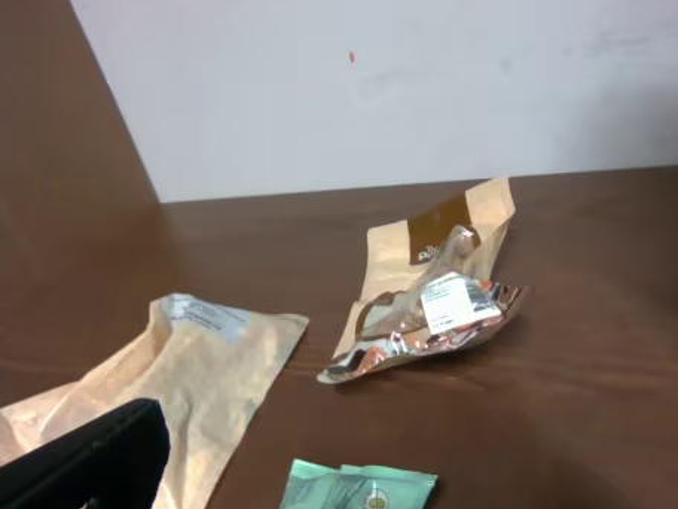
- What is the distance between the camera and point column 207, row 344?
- Point column 207, row 344 sits about 37.0 cm away.
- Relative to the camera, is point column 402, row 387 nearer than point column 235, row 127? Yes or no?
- Yes.
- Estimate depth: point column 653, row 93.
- That's 49.5 cm.
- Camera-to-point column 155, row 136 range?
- Its depth is about 72.3 cm.
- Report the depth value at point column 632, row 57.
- I'd estimate 48.5 cm.
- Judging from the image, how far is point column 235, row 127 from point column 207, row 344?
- Close to 39.1 cm.
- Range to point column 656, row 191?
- 48.1 cm or so.
